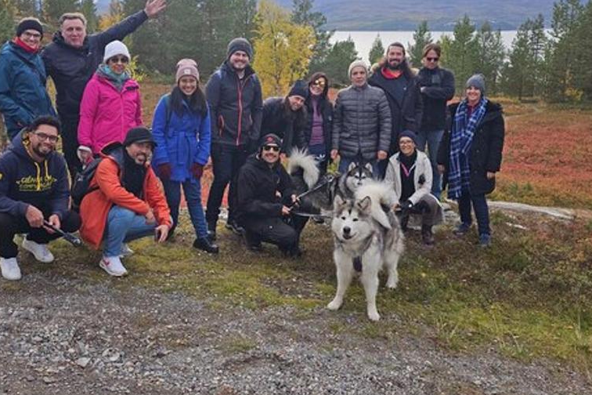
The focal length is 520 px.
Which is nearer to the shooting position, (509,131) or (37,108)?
(37,108)

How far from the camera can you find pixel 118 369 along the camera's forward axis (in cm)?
392

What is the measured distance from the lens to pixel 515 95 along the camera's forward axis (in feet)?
158

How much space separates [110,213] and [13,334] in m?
1.51

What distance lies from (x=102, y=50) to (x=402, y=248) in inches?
166

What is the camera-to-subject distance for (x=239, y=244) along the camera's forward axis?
700cm

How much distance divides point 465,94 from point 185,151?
3908 mm

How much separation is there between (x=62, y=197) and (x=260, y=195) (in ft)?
7.51

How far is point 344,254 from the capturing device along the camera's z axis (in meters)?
5.19

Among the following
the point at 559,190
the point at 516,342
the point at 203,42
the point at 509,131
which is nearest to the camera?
the point at 516,342

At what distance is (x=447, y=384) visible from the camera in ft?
13.7

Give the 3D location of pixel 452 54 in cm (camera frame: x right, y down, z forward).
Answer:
(1270, -1169, 4248)

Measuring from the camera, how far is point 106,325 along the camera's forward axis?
4.49 m

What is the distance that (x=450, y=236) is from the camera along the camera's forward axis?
7812 millimetres

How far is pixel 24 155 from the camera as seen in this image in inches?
193

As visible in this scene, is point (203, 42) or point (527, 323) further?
point (203, 42)

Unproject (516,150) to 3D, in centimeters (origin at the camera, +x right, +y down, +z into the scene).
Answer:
(955, -206, 2303)

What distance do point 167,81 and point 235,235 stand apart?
38.8 meters

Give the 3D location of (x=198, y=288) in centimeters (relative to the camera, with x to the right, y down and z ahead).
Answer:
(-100, 92, 538)

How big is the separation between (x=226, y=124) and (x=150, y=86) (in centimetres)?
3675

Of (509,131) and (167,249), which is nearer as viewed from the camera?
(167,249)

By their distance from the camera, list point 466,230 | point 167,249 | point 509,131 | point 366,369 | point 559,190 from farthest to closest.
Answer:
1. point 509,131
2. point 559,190
3. point 466,230
4. point 167,249
5. point 366,369

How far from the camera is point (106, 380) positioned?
377 cm
